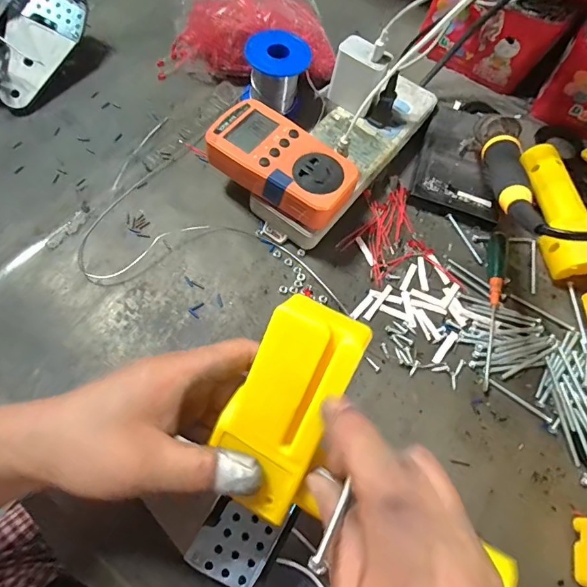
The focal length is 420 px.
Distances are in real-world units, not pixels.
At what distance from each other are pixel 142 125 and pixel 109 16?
14.6 cm

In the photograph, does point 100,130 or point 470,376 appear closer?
point 470,376

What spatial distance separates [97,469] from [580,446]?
350 millimetres

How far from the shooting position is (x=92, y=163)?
392mm

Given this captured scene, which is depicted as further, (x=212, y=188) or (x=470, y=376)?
(x=212, y=188)

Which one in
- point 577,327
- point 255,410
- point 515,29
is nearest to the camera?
point 255,410

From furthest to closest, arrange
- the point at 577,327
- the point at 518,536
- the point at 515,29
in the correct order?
1. the point at 515,29
2. the point at 577,327
3. the point at 518,536

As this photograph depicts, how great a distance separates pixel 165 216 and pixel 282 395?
0.806 ft

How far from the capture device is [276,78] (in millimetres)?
408

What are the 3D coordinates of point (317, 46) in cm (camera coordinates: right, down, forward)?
(2.5, -26.8, 43.7)

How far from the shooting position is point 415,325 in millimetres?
367

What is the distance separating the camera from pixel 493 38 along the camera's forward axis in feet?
1.476

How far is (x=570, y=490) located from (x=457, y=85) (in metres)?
0.423

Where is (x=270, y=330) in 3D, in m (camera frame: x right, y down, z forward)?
(-0.011, 0.016, 0.187)

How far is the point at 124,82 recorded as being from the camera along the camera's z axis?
17.54 inches

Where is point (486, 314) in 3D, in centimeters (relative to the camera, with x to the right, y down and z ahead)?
(16.5, 1.7, 37.5)

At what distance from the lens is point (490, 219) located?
1.324 ft

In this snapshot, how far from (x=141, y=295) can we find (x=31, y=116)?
0.244 meters

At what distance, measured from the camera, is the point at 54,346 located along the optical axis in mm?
324

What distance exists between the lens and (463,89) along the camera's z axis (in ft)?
1.625

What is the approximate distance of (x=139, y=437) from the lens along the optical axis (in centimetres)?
18.3

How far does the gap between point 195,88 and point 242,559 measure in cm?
44.2

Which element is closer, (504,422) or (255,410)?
(255,410)
